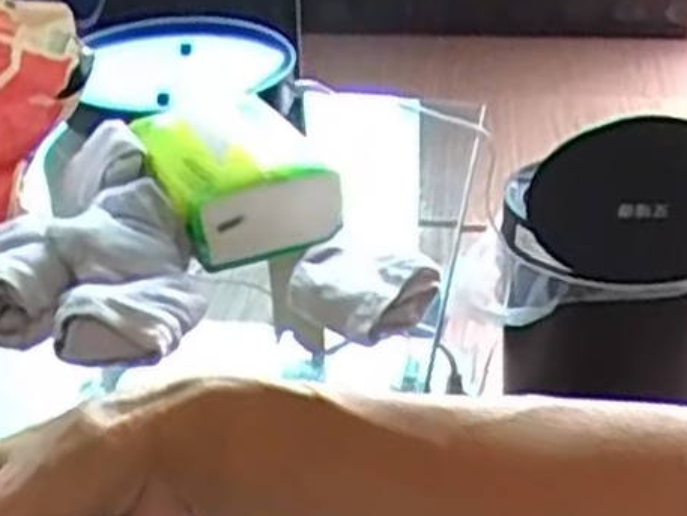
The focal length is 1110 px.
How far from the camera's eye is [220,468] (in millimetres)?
409

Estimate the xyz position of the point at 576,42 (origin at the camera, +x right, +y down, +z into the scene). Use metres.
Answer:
(0.464, -0.428, 2.203)

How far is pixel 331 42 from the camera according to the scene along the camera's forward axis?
2.336 metres

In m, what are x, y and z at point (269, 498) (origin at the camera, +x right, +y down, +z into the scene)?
(-0.027, 0.089, 0.411)

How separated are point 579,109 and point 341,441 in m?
1.683

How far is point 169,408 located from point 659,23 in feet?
6.977

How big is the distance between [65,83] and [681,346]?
2.314 feet

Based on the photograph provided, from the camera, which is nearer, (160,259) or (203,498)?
(203,498)

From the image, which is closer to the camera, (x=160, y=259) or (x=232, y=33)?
(x=160, y=259)

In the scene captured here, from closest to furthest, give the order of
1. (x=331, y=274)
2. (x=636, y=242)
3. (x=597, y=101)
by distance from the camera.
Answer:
(x=331, y=274), (x=636, y=242), (x=597, y=101)

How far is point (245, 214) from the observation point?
67.9 cm

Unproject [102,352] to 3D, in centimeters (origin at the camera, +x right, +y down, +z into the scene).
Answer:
(-13.2, 5.2, 61.4)

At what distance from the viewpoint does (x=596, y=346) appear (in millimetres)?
1144

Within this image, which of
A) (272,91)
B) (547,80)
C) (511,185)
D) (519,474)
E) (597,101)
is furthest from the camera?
(547,80)

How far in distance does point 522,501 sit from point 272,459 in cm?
9.2

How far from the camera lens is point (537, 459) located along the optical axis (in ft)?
1.266

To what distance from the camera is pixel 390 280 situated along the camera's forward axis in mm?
650

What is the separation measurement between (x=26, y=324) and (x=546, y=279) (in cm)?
57.2

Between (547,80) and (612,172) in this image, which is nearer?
(612,172)

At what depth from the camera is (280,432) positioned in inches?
15.89

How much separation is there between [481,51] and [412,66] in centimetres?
15.4

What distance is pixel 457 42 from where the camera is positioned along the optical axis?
2.294m

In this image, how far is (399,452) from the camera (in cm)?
39.9
